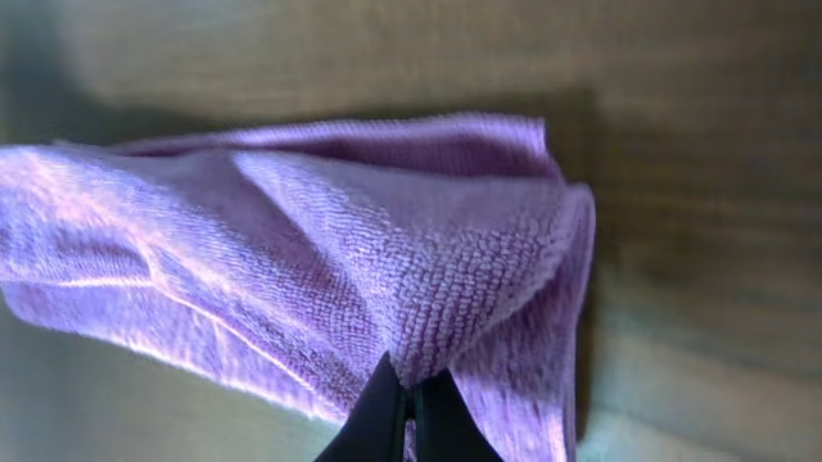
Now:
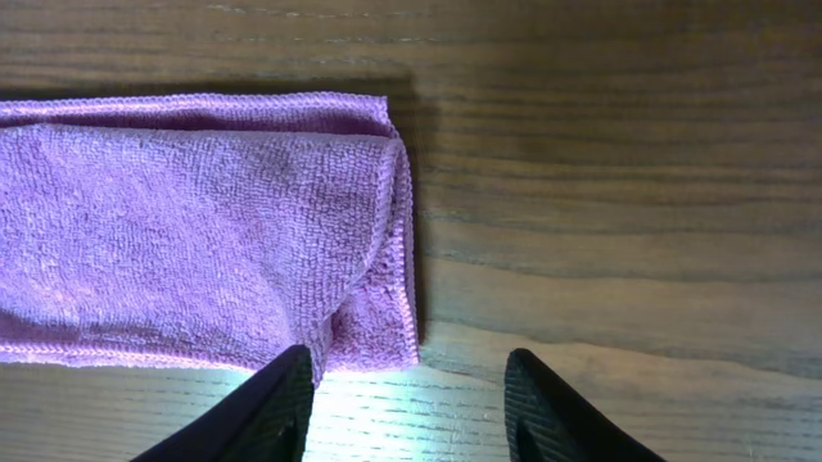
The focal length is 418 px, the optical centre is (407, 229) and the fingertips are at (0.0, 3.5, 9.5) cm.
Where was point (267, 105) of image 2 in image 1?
[404, 133]
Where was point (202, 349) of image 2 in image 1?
[314, 371]
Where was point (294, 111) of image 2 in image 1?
[433, 138]
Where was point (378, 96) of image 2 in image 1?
[533, 119]
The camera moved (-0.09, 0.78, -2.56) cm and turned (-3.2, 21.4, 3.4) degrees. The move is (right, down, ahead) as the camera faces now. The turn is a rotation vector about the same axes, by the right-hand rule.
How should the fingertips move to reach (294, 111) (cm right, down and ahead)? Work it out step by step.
In image 1: (433, 138)
Lens distortion: small
Without the rotation = (433, 138) rotated by (3.2, -21.4, -3.4) degrees = (265, 111)
Shift in x = 265 - 294 = -29 px
Pixels from centre = 265 - 407 = -142 px
Depth = (focal length * move right - pixels from centre * move ahead) / shift = (418 * (-0.09) - (-142) * (-2.56)) / (-29) = (-37.62 - 363.52) / (-29) = -401.14 / (-29) = 13.8 cm
Right of the camera = (x - centre x) * depth / focal length = (294 - 407) * 13.8 / 418 = -3.7 cm
Down from the camera = (y - centre y) * depth / focal length = (111 - 229) * 13.8 / 418 = -3.9 cm
Offset = (right, down, depth) - fingertips = (-3.7, -3.9, 13.8) - (0.0, 3.5, 9.5) = (-3.7, -7.4, 4.3) cm
Between the fingers? no
